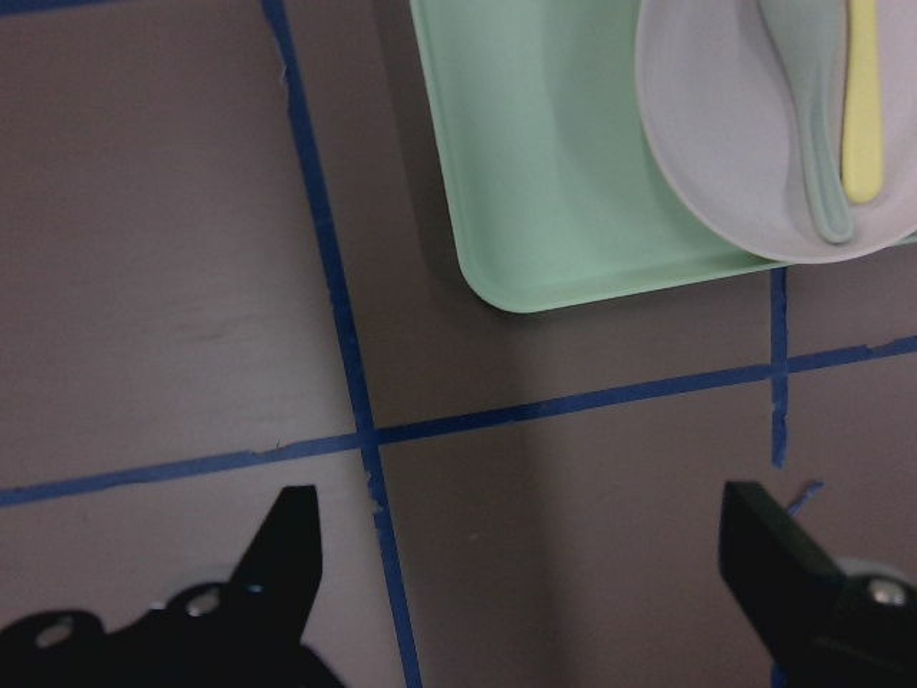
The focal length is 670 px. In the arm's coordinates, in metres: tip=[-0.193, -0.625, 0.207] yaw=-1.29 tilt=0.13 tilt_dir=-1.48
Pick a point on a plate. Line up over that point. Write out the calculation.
Plate: at (718, 115)
Spot straight below the gripper: (452, 328)
Offset right in the picture ≈ 0.138 m
Offset up in the picture ≈ 0.106 m
Picture right, in the arm's axes = (cos(yaw), sin(yaw)) = (cos(-1.29), sin(-1.29)) = (0.277, -0.961)
Picture up, in the arm's axes = (-sin(yaw), cos(yaw)) = (0.961, 0.277)
Move = offset right × picture right + offset up × picture up = 0.138 × (0.277, -0.961) + 0.106 × (0.961, 0.277) = (0.140, -0.103) m
Target = tip + move = (-0.193, -0.625) + (0.140, -0.103) = (-0.053, -0.728) m
Length of the move = √(0.140² + (-0.103)²) = 0.174 m
Lined up before the move (within 0.02 m)? 0.174 ≥ 0.02, so no
